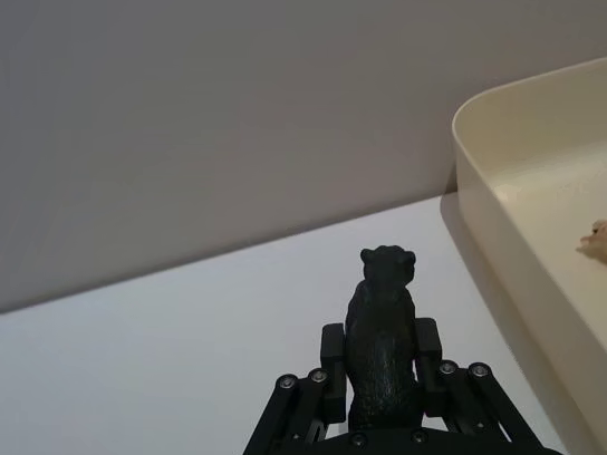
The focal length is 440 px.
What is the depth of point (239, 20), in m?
0.229
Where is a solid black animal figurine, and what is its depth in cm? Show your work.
Location: (383, 345)
Edge pixels: (345, 339), (416, 336)
Apparent size = √((416 − 345)² + (339 − 336)²) = 71 px
Actual size ≈ 2.5 cm
Distance from the camera = focal length × actual size ÷ apparent size = 440 × 2.5 ÷ 71 = 15.5 cm
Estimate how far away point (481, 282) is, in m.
0.299
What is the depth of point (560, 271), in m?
0.283
